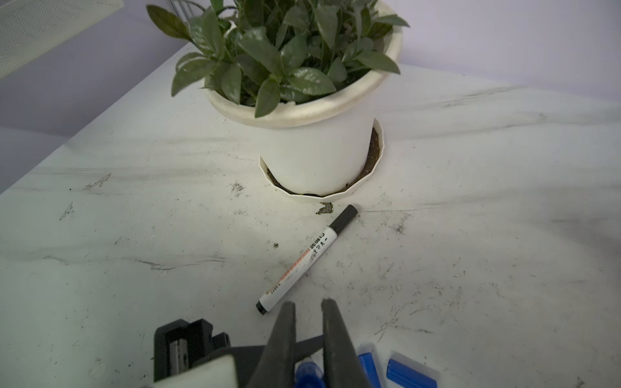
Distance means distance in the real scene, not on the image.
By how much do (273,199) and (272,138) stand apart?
4.61 inches

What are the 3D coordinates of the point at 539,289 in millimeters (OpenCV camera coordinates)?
(201, 82, 187)

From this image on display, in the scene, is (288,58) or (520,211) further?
(520,211)

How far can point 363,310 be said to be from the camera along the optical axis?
0.202m

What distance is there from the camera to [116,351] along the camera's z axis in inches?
8.72

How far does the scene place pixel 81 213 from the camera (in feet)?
1.074

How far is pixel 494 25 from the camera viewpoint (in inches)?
10.76

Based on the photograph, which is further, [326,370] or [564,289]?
[564,289]

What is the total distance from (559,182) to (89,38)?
78.5cm

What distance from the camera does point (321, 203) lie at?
0.264 metres

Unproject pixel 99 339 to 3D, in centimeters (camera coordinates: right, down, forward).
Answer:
(-22.0, 15.1, 23.1)

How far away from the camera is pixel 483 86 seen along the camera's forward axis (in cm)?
30.9

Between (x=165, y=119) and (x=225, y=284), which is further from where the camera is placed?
(x=165, y=119)

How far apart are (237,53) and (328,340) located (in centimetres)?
14.3

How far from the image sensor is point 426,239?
0.223 meters

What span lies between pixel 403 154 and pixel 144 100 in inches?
20.30

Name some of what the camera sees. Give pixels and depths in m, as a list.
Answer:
- black-capped pen (308, 255): 0.223 m

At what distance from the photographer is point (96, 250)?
28.9 cm
